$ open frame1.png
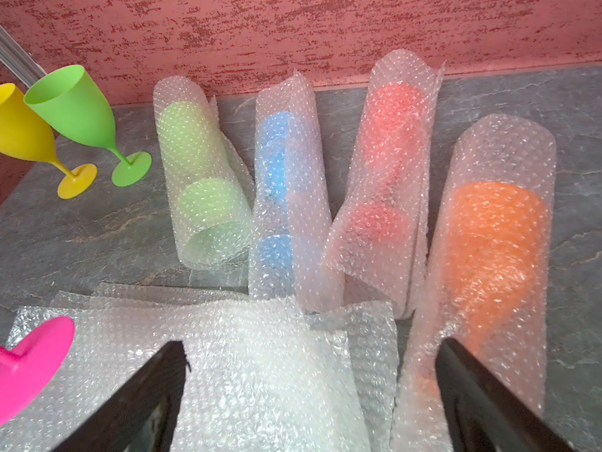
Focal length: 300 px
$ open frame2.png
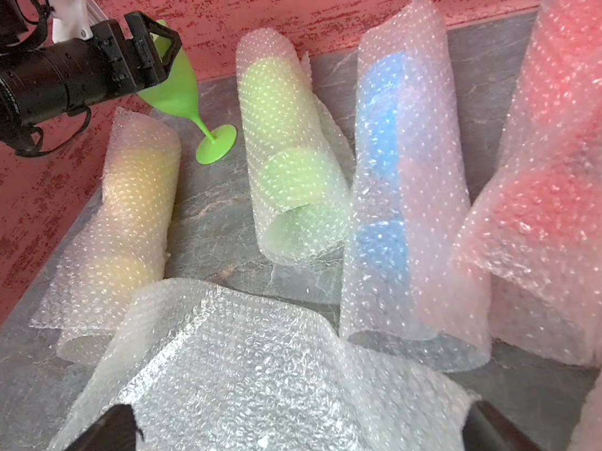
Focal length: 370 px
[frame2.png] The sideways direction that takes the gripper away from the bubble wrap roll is left.
